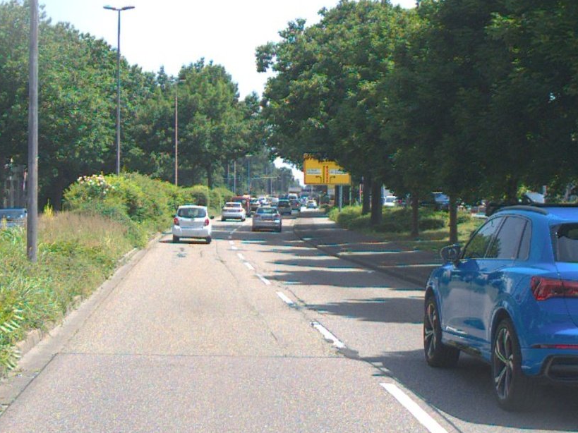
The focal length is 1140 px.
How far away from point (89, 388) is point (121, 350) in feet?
9.83

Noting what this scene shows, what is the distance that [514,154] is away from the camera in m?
27.1

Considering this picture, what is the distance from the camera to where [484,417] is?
8867 millimetres

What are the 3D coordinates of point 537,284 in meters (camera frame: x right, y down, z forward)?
(1.86, 0.49, 8.65)

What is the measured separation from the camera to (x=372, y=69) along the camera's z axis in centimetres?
4370

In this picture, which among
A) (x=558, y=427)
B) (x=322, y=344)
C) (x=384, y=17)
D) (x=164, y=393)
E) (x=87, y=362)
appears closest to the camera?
(x=558, y=427)

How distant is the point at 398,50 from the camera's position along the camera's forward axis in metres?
35.1

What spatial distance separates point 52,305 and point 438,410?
22.4 feet

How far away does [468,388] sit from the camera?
10325 mm

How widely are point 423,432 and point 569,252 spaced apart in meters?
1.64

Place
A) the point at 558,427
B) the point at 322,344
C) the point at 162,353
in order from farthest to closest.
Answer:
the point at 322,344 > the point at 162,353 > the point at 558,427

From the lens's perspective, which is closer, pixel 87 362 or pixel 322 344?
pixel 87 362

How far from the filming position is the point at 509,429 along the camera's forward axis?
8.31 metres

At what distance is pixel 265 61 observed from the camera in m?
58.4

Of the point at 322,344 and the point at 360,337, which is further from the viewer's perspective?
the point at 360,337

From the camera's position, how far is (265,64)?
5858cm

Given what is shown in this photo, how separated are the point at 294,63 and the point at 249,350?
45415 millimetres

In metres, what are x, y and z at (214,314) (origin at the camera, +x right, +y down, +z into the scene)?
(-1.13, 1.42, 17.22)

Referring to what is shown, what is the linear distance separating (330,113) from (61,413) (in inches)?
1957

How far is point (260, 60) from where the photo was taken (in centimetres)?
5879

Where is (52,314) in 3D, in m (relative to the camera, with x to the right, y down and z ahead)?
(-3.00, 1.18, 14.29)

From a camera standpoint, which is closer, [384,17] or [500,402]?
[500,402]

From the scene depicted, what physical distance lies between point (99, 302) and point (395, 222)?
43.8 m
